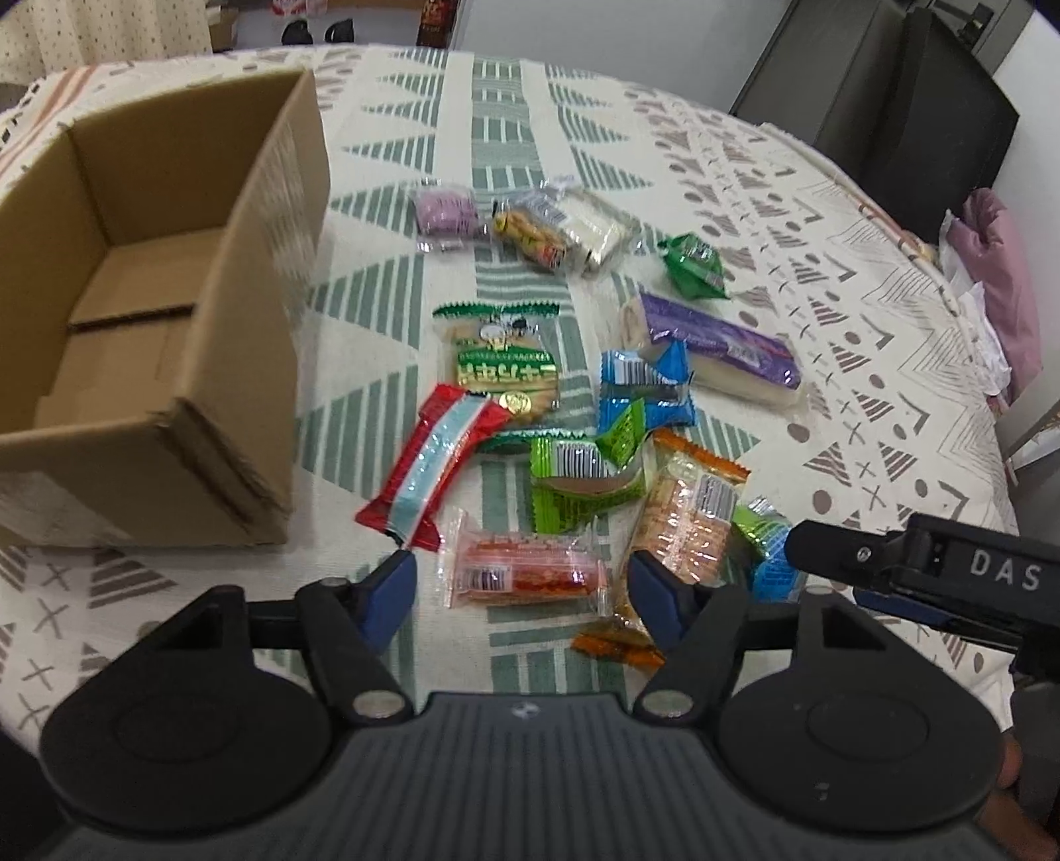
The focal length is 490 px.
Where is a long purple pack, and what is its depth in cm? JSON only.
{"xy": [734, 359], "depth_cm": 23.8}
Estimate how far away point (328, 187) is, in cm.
20.8
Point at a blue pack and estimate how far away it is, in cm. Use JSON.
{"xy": [631, 378], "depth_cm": 21.1}
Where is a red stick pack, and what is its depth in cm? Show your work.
Location: (458, 420)
Endpoints: (393, 537), (473, 395)
Span in the image = sqrt((473 - 393)^2 + (537 - 395)^2) = 163 px
Real span: about 6.2 cm
Distance from the camera = focal length * real span / span in the image = 490 * 6.2 / 163 = 18.6 cm
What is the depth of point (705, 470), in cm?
20.5
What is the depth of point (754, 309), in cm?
30.9
